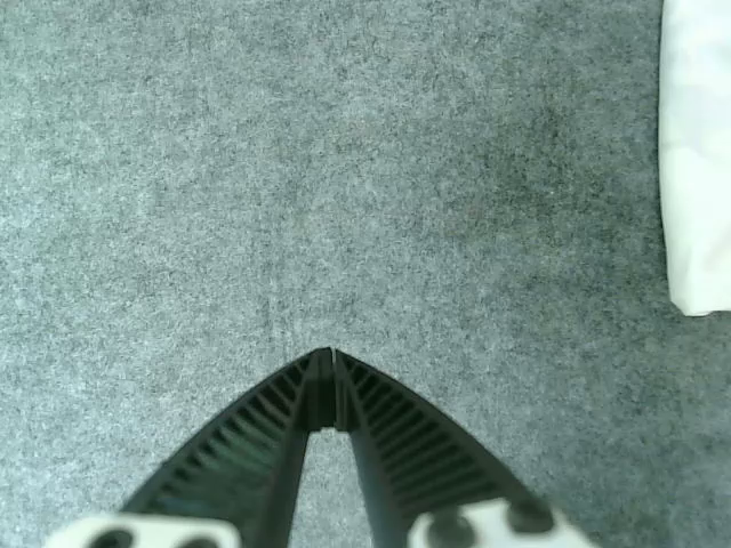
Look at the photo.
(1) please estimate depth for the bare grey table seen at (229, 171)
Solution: 26.8 cm
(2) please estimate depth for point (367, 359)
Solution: 26.4 cm
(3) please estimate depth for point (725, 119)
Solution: 24.5 cm
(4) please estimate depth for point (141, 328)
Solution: 27.5 cm
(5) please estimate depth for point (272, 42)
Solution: 26.5 cm
